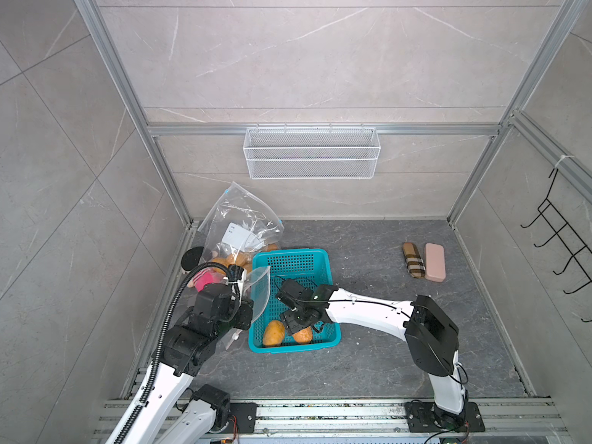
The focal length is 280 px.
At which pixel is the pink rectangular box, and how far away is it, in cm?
(435, 271), 103.1 cm
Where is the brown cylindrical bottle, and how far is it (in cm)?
(415, 264), 104.8 cm
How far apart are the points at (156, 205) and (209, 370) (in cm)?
62.4
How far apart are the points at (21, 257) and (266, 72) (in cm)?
73.8
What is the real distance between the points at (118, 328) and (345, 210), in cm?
92.9
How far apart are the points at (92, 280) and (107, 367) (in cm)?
25.4
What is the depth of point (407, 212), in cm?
125.2
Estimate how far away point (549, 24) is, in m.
0.733
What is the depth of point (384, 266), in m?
1.075
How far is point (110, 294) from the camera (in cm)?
79.8
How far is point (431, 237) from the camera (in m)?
1.181
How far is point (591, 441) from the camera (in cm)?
67.5
